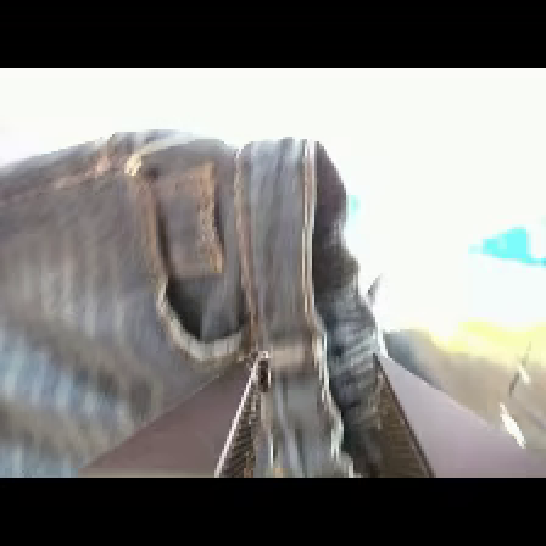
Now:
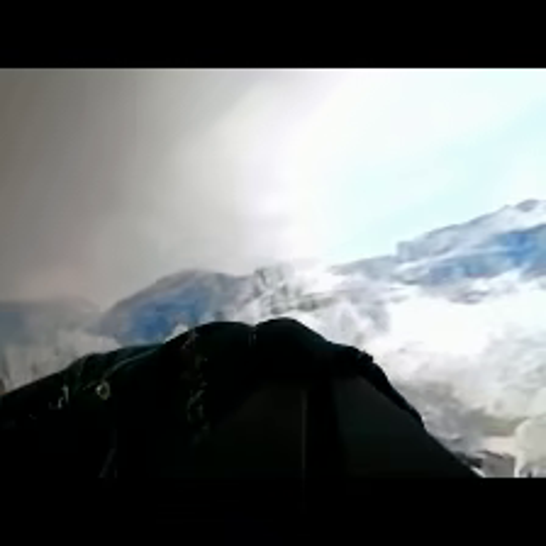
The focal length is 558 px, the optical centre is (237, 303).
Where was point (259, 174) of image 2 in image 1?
out of view
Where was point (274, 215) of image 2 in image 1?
out of view
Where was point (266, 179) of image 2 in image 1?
out of view
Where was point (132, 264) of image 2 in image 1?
out of view
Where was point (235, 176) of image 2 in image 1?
out of view
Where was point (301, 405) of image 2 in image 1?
on the gripper
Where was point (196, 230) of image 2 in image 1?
out of view
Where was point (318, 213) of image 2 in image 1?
out of view
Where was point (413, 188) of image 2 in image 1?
out of view
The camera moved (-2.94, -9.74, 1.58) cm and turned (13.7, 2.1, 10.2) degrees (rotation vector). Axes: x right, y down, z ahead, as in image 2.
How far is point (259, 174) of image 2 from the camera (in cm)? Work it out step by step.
Match in image 1: out of view, so can't triangulate
Estimated depth ≈ 36.2 cm
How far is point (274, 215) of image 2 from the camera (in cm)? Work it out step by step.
Match in image 1: out of view, so can't triangulate
Estimated depth ≈ 35.8 cm
